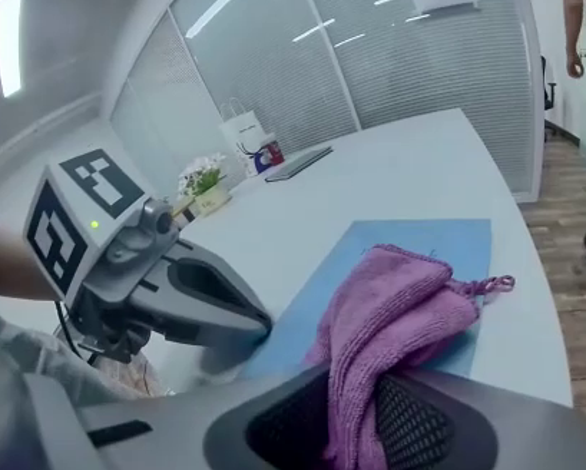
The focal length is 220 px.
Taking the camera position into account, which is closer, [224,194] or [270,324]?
[270,324]

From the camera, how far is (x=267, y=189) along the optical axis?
2.177 feet

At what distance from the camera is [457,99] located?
2.913ft

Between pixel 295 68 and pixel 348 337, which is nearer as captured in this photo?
pixel 348 337

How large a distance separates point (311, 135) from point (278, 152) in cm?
61.6

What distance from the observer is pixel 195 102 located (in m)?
1.828

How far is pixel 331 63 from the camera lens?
114.1 centimetres

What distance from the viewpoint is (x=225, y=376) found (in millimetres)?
171

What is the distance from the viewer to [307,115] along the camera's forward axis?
1.429m

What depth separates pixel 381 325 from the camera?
0.283ft

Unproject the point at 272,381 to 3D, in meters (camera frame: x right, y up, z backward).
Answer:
(-0.011, -0.059, -0.079)

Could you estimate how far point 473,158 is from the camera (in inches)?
9.90

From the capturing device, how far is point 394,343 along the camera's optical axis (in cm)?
7.7

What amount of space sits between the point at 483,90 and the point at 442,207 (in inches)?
50.10

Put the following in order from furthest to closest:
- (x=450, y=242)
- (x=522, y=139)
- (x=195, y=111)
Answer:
(x=195, y=111)
(x=522, y=139)
(x=450, y=242)

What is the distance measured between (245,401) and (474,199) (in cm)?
25.8

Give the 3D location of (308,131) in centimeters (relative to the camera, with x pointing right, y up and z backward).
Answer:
(8.6, 73.7, -149.5)

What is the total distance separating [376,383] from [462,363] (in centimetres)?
4.9

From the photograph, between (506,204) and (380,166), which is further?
(380,166)

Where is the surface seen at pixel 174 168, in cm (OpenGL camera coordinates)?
(-142.5, 79.0, -254.4)

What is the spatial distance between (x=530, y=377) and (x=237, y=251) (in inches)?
15.35

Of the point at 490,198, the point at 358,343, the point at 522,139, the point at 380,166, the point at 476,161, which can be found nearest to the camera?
the point at 358,343

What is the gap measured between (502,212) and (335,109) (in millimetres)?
1403
